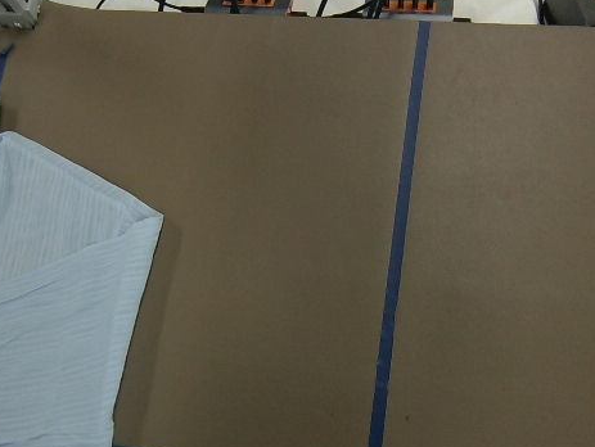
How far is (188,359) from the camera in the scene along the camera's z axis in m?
0.466

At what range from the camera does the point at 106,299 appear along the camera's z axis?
1.609 feet

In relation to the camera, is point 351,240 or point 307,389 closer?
point 307,389

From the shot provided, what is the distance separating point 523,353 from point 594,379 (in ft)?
0.166

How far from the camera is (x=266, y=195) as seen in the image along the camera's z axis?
50.4cm

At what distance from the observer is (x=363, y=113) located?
518 mm

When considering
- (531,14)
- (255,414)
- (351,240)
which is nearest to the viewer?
(255,414)

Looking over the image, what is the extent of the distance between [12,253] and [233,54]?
26.6 cm

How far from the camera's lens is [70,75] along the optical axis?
570 mm

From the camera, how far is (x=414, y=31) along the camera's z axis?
1.766ft

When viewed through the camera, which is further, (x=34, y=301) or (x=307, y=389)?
(x=34, y=301)

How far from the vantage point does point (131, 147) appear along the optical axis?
1.759 ft

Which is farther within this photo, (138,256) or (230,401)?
(138,256)

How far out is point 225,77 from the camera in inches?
21.55

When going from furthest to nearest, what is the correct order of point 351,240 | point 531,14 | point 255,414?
point 531,14 → point 351,240 → point 255,414

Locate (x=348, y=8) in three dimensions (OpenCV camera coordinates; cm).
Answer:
(5.6, -23.5, 66.1)

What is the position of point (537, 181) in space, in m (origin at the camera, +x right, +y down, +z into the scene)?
(0.192, -0.033, 0.479)

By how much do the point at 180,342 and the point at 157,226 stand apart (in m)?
0.099

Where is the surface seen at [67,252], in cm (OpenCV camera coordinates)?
(-19.8, 2.5, 51.0)

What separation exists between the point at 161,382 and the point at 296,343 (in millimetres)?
111

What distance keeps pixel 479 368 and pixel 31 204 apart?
1.322 feet

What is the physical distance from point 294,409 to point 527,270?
0.678ft

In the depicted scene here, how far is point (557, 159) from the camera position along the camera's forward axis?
483 mm
